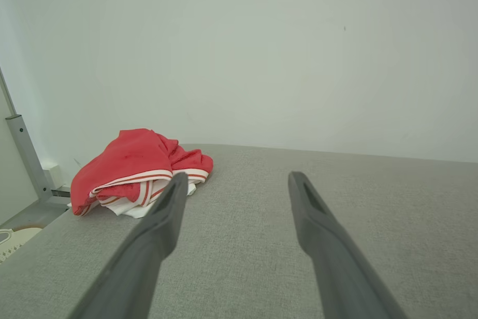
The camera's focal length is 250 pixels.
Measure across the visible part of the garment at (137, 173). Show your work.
Real span ≈ 20.2 cm
Edges: (79, 171), (209, 176)
Apparent span = √((209 − 79)² + (176 − 171)²) = 130 px
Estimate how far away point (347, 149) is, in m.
0.676
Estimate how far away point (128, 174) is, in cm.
34.5
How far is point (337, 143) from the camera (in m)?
0.676
